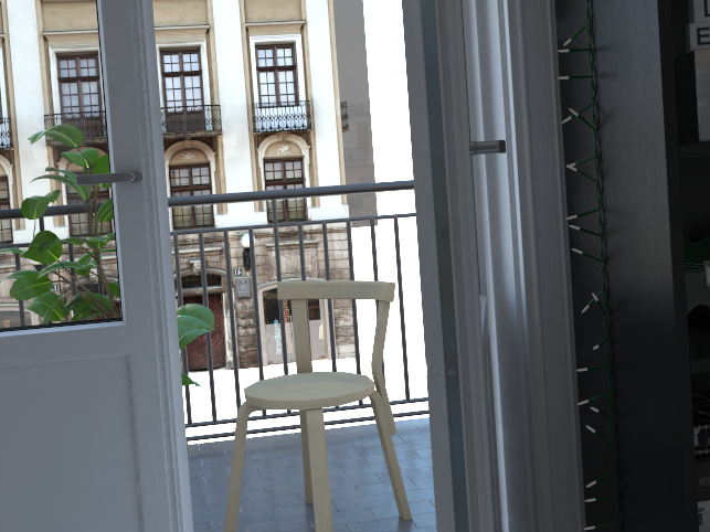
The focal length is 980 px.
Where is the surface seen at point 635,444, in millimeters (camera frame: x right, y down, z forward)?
(431, 273, 1538)

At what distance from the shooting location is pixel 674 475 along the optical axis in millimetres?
1429

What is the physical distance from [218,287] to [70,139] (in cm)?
2237

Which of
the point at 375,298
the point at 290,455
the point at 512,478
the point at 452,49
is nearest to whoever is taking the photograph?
the point at 452,49

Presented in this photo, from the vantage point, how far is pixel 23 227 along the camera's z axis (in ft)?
5.60

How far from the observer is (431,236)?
4.25 ft

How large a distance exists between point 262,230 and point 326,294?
21.0 m

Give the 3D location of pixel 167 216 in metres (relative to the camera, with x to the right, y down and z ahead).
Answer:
(-0.34, -0.09, 1.78)

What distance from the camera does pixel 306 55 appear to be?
24.0 meters

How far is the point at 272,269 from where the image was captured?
24132 millimetres

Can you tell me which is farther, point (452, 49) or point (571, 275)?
point (571, 275)

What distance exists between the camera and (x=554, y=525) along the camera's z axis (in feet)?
5.79

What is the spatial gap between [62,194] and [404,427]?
8.24ft

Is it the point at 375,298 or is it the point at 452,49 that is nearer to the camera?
the point at 452,49

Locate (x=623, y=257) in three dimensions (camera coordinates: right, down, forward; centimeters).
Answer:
(41, -1, 152)

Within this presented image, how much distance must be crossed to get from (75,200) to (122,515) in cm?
57

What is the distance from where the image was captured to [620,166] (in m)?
1.50

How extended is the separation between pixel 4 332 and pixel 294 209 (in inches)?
896

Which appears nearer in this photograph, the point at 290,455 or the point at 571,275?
the point at 571,275

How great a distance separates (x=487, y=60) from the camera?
177 centimetres

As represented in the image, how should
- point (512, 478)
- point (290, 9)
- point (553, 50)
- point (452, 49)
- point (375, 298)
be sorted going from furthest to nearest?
1. point (290, 9)
2. point (375, 298)
3. point (512, 478)
4. point (553, 50)
5. point (452, 49)

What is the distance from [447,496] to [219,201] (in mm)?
2627

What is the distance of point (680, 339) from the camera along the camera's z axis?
1.39 metres
